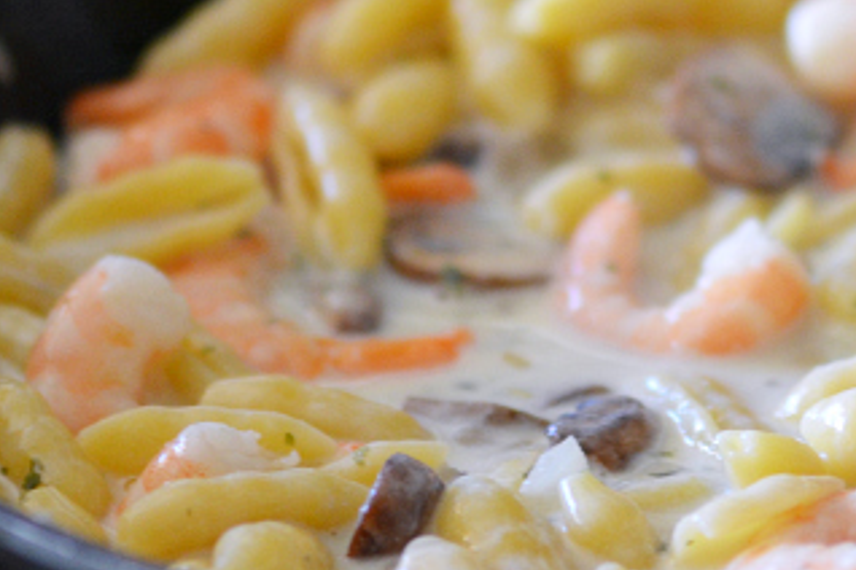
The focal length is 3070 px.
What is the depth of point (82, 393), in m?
0.42
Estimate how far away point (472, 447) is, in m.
0.42
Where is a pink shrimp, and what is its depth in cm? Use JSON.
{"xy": [286, 342], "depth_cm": 44.4}
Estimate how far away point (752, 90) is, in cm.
49.6
